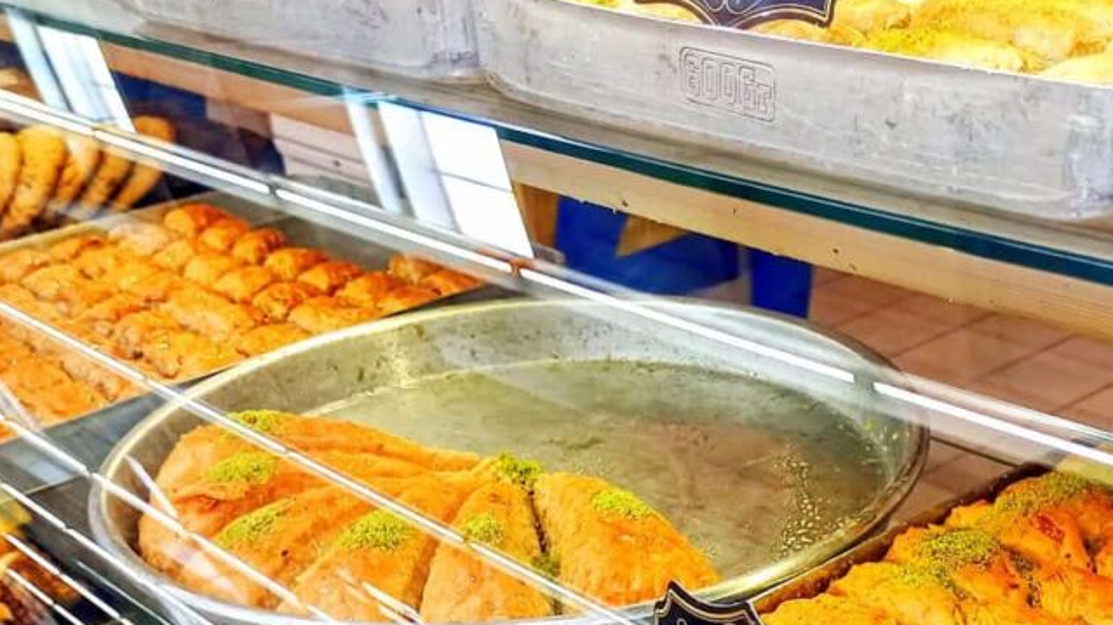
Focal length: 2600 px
Q: Can you tell how far the metal baking tray seen at (584, 409) is from the camera in meters?
A: Approximately 1.45 m.
Q: Guess how far the spot at pixel (300, 484) is from the lens. Use meters.
A: Approximately 1.41 m.
Q: Which is nearer to the camera, would you say: the spot at pixel (533, 505) or the spot at pixel (537, 361)?
A: The spot at pixel (533, 505).
Q: Give me the range from the camera to the spot at pixel (136, 321). Use meters.
A: Approximately 1.80 m.
Q: Roughly how far is the spot at pixel (300, 484) from the metal baking tray seen at (584, 409) in the actual scene in meters?
A: Approximately 0.17 m.
Q: How far off is the spot at pixel (136, 321) from the spot at pixel (537, 361) in meters?
A: Approximately 0.38 m.
